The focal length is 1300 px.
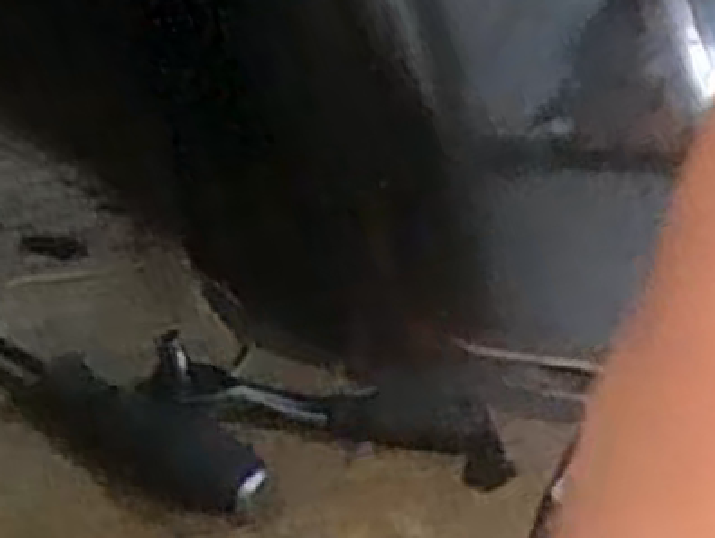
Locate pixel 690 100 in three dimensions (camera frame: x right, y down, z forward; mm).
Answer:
(142, -72, 564)

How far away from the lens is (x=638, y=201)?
0.570 meters

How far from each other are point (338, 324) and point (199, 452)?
0.300 ft

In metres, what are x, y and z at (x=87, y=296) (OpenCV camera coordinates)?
(-0.132, 0.014, 0.634)

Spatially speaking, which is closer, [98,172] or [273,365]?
[273,365]

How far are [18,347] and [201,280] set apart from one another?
0.095 metres

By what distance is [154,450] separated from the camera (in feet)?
1.876

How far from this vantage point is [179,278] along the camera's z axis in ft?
2.126

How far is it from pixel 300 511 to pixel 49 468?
0.113 meters

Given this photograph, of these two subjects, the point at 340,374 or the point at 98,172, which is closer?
the point at 340,374

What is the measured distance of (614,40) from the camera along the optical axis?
570 mm

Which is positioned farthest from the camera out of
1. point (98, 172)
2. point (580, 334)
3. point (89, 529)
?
point (98, 172)

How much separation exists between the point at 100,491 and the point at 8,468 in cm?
4.4

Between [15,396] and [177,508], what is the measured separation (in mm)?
99

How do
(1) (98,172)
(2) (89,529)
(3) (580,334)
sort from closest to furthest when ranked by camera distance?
(2) (89,529) < (3) (580,334) < (1) (98,172)

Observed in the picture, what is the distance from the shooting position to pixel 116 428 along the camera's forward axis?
57.9cm

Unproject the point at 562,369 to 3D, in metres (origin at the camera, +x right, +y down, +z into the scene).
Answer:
(0.096, 0.047, 0.611)

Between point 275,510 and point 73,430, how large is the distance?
10.1 cm

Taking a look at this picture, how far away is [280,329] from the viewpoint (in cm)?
62.6

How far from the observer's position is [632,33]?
0.571 meters

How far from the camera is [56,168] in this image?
0.704m

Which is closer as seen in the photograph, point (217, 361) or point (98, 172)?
point (217, 361)

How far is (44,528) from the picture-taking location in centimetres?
54.6
